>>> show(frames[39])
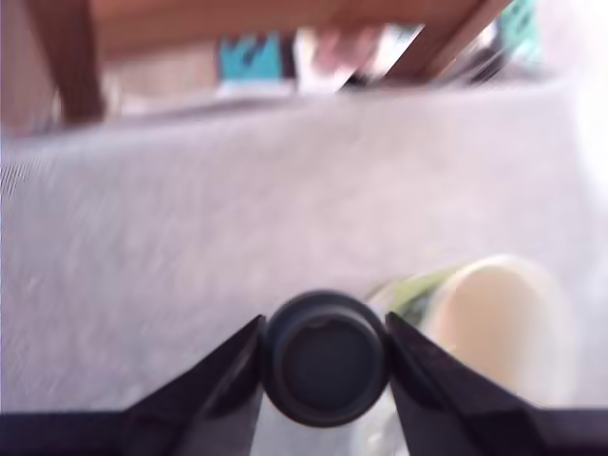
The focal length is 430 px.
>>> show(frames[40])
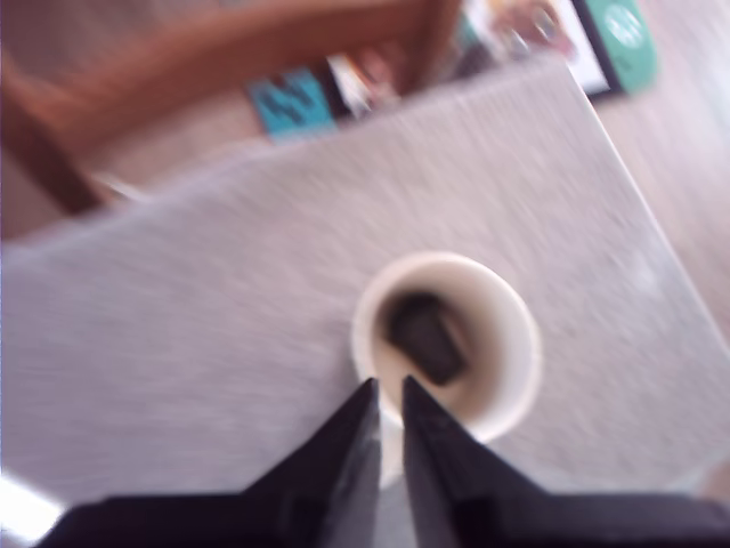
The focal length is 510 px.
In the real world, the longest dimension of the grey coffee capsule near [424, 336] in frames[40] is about 5.5cm.
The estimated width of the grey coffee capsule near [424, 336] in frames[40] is 3.1cm.
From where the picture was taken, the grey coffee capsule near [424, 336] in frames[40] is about 30.3cm away.
